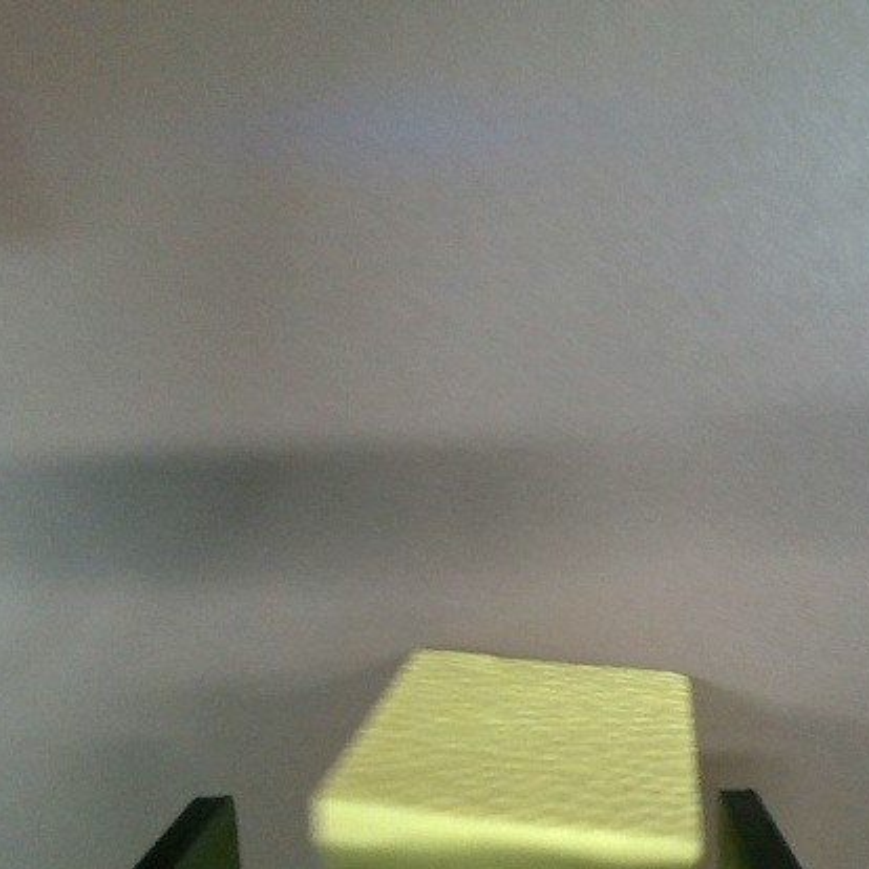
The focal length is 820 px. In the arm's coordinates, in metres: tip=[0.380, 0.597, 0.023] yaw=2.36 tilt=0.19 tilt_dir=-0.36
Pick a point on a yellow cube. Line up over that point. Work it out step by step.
Yellow cube: at (509, 817)
Where the gripper would land: (480, 802)
Offset right in the picture ≈ 0.013 m
Offset up in the picture ≈ 0.020 m
Picture right, in the arm's axes = (cos(yaw), sin(yaw)) = (cos(2.36), sin(2.36)) = (-0.710, 0.704)
Picture up, in the arm's axes = (-sin(yaw), cos(yaw)) = (-0.704, -0.710)
Move = offset right · picture right + offset up · picture up = 0.013 · (-0.710, 0.704) + 0.020 · (-0.704, -0.710) = (-0.023, -0.005) m
Target = tip + move = (0.380, 0.597) + (-0.023, -0.005) = (0.357, 0.592) m
Distance to move = √((-0.023)² + (-0.005)²) = 0.024 m
Lined up already (within 0.02 m)? 0.024 ≥ 0.02, so no
